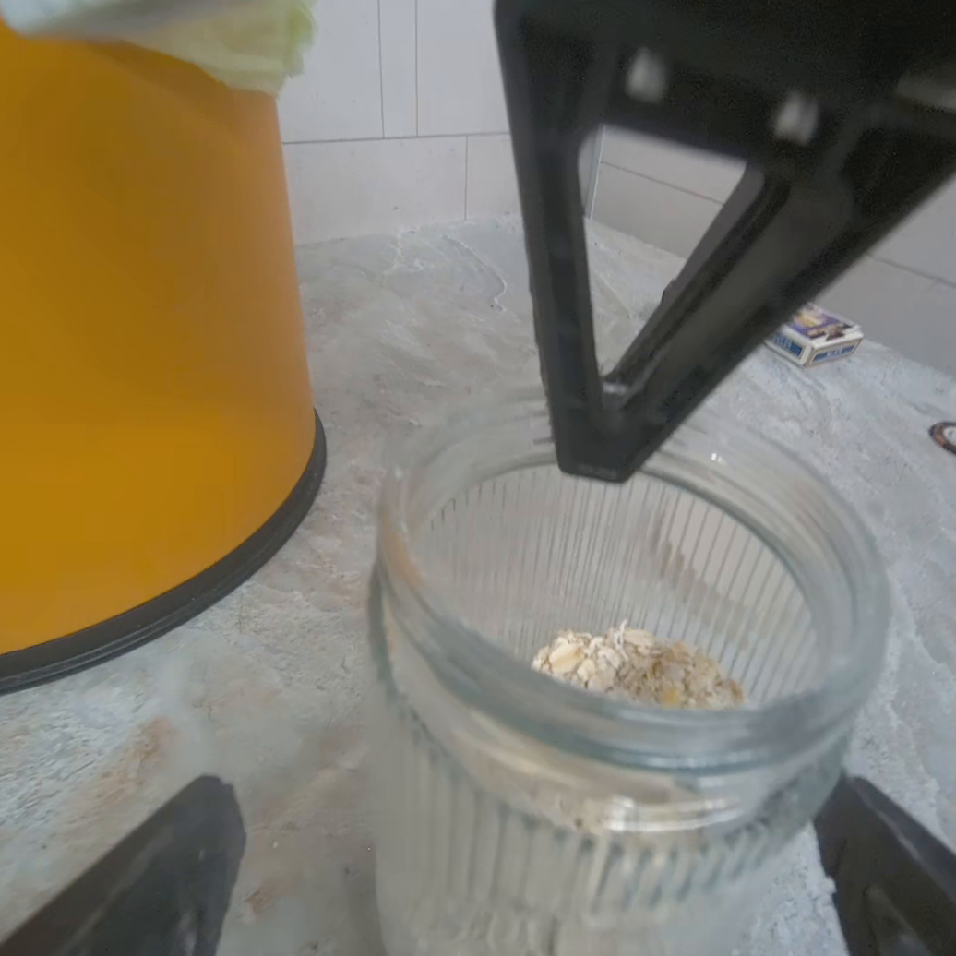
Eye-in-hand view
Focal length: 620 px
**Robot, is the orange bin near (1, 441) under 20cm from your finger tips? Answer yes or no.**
yes

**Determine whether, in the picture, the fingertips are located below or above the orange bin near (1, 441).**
below

